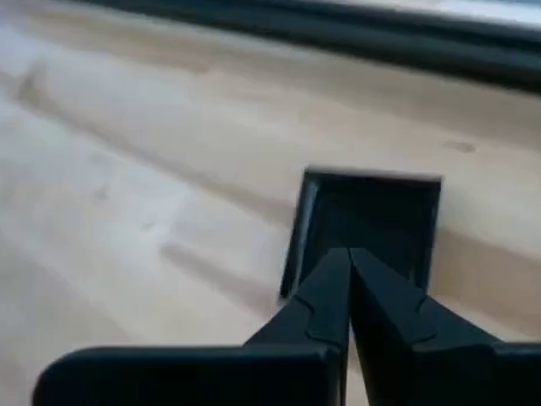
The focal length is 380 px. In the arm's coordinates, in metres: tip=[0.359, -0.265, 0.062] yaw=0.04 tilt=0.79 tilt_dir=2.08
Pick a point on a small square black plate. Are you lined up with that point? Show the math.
Small square black plate: pixel (370, 214)
Going straight down, the gripper lands at: (403, 284)
Gap right in the image ≈ -0.010 m
Gap up in the image ≈ 0.030 m
Image right, in the arm's axes = (cos(yaw), sin(yaw)) = (cos(0.04), sin(0.04)) = (0.999, 0.040)
Image up, in the arm's axes = (-sin(yaw), cos(yaw)) = (-0.040, 0.999)
Move = gap right × image right + gap up × image up = -0.010 × (0.999, 0.040) + 0.030 × (-0.040, 0.999) = (-0.011, 0.030) m
New position = tip + move = (0.359, -0.265) + (-0.011, 0.030) = (0.348, -0.235) m
Length of the move = √((-0.011)² + 0.030²) = 0.032 m
Lined up (within 0.02 m)? 0.032 ≥ 0.02, so no
